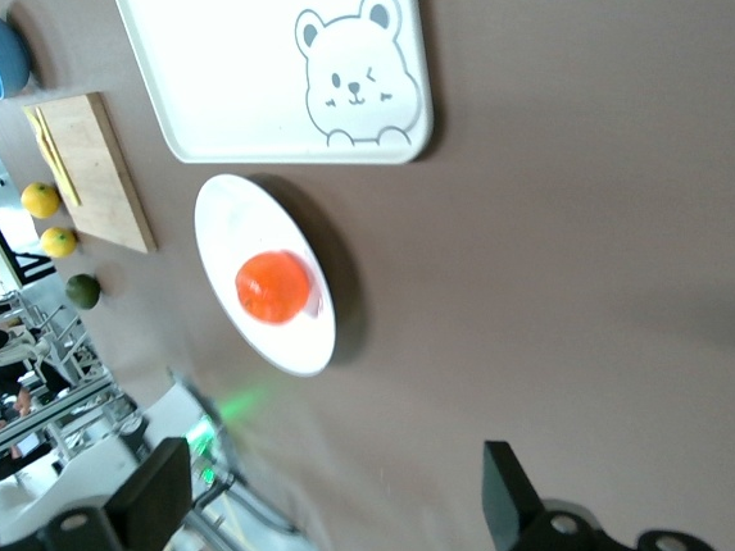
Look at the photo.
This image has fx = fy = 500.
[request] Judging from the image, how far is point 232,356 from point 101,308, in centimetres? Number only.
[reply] 63.2
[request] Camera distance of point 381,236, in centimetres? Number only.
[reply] 40.5
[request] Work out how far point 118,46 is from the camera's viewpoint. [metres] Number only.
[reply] 0.578
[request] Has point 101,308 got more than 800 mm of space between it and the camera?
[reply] Yes.
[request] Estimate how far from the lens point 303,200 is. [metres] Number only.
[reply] 0.459
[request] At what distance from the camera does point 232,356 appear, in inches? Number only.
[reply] 29.1
